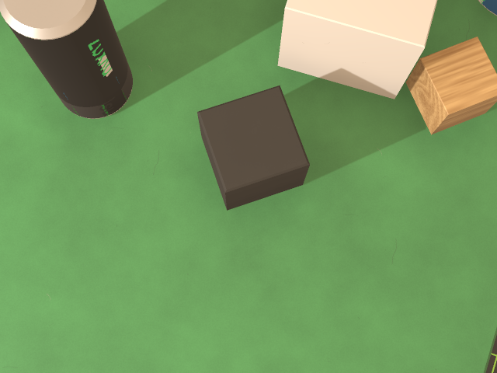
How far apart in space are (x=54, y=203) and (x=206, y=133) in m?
0.124

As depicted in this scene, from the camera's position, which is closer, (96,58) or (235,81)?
(96,58)

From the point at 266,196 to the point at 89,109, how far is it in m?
0.133

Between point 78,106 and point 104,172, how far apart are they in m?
0.049

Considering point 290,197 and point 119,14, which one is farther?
point 119,14

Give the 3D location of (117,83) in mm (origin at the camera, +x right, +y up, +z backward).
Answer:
(-86, 67, -459)

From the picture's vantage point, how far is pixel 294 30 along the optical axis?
445 millimetres

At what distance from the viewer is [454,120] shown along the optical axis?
479mm

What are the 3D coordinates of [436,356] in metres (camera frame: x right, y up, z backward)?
(0.123, -0.111, -0.458)

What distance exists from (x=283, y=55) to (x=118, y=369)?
23.7 centimetres

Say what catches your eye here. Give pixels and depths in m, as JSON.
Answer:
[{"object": "block", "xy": [253, 147], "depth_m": 0.433}]

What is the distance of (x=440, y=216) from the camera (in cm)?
48.0

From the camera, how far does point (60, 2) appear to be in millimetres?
368

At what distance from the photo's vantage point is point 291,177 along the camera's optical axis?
449 mm

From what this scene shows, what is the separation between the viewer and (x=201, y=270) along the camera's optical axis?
470mm

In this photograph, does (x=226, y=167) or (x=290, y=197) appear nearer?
(x=226, y=167)

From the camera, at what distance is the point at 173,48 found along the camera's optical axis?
50.7cm

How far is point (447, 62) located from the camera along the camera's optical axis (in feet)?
1.513
